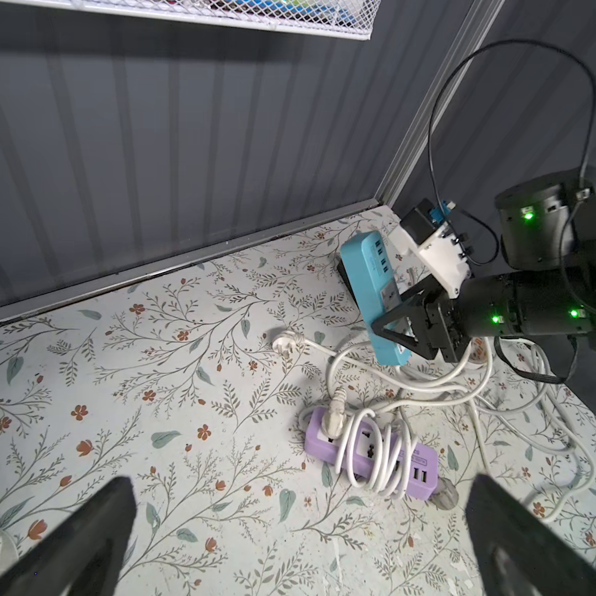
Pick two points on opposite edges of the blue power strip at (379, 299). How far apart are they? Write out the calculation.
Real size ≈ 5.2 cm
Edges: (359, 306), (398, 293)
Size in the image = √((398 - 359)² + (306 - 293)²) = 41 px
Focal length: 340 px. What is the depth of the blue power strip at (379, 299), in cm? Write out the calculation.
Depth = focal length · real size / size in the image = 340 · 5.2 / 41 = 43.1 cm
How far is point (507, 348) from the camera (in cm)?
65.0
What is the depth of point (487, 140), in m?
0.649
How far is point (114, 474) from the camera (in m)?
0.366
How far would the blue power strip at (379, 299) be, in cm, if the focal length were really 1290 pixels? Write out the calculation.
Depth = focal length · real size / size in the image = 1290 · 5.2 / 41 = 163.6 cm
